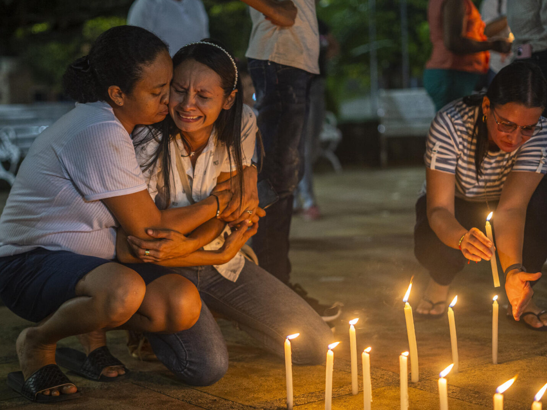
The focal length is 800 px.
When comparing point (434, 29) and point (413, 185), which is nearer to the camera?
point (434, 29)

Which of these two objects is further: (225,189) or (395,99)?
(395,99)

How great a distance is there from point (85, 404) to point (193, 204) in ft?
2.72

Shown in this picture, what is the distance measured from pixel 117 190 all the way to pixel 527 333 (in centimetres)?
187

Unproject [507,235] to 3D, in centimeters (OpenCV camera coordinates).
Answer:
(95, 12, 327)

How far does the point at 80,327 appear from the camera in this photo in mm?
2737

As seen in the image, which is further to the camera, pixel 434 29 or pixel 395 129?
pixel 395 129

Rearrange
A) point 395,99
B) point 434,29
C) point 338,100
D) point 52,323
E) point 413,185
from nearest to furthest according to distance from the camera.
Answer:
point 52,323 < point 434,29 < point 413,185 < point 395,99 < point 338,100

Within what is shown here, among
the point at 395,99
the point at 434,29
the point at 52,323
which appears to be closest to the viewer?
the point at 52,323

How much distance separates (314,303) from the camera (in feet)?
12.3

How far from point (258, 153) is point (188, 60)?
1005 mm

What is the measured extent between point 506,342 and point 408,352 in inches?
23.0

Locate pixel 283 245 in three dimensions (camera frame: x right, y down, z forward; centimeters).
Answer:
(5, 20, 390)

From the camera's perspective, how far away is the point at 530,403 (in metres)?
2.59

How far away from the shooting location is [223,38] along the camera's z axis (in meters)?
21.9

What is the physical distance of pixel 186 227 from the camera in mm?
2952

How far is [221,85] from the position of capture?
9.91 feet

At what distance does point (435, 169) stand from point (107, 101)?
1.43 meters

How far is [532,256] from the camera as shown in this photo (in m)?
3.56

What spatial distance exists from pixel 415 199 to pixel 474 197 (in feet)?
14.7

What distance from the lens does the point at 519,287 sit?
119 inches

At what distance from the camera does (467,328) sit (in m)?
3.57

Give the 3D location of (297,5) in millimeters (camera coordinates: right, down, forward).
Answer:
(120, -981, 3928)
